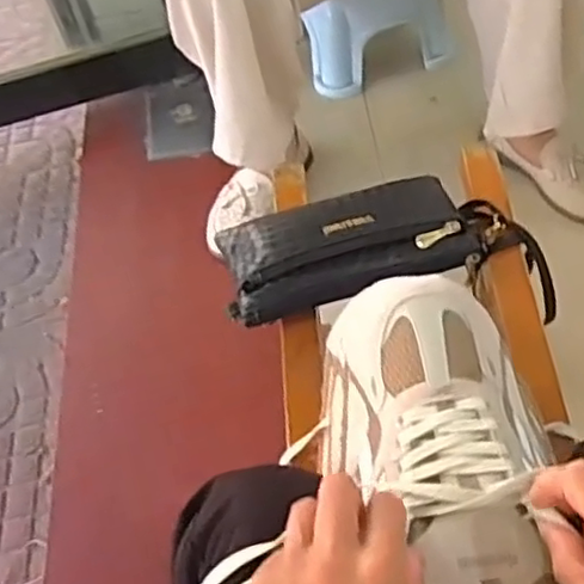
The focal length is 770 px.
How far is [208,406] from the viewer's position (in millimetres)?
1024

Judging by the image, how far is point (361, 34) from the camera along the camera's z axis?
1236mm

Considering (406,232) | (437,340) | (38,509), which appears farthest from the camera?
(38,509)

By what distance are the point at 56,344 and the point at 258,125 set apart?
432mm

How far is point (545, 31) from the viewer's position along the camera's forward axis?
2.824 ft

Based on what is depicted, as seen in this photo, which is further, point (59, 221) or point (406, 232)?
point (59, 221)

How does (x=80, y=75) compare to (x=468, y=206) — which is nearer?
(x=468, y=206)

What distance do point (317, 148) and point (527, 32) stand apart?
0.476m

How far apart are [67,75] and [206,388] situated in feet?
2.432

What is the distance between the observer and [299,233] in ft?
2.122

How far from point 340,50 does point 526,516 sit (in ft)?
3.262

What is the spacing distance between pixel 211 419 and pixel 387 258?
1.536ft

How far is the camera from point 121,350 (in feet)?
3.363

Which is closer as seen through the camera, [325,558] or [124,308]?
[325,558]

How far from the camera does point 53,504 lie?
0.935 meters

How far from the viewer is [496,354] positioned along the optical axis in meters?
0.485

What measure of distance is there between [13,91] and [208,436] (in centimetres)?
82.2

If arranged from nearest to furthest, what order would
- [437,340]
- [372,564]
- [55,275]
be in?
[372,564] → [437,340] → [55,275]

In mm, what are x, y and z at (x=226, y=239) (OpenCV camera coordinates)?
(-57, -47, 691)

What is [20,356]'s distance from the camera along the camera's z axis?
1.110 metres

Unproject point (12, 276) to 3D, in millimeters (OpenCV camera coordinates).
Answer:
(-420, -24, 1208)

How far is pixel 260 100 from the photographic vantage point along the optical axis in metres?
0.935

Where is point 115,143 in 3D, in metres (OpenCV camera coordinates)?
(-0.291, -0.248, 1.312)
